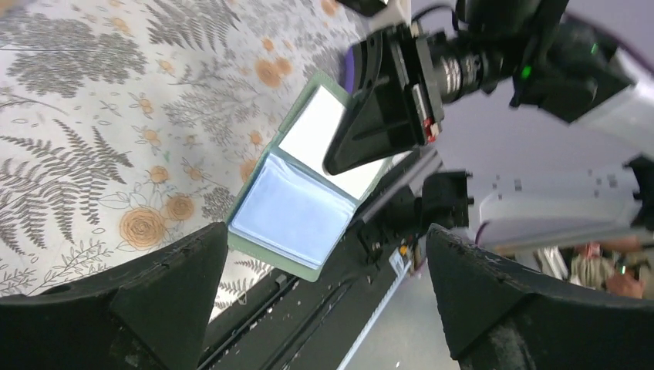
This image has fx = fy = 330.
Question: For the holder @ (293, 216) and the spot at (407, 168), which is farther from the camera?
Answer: the spot at (407, 168)

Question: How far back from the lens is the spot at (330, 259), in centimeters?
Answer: 46.9 cm

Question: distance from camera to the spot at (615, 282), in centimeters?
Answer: 118.8 cm

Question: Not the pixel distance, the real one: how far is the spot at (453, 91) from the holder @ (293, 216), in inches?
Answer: 6.9 in

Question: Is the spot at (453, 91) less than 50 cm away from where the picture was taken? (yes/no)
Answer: yes

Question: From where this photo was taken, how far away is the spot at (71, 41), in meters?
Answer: 0.319 m

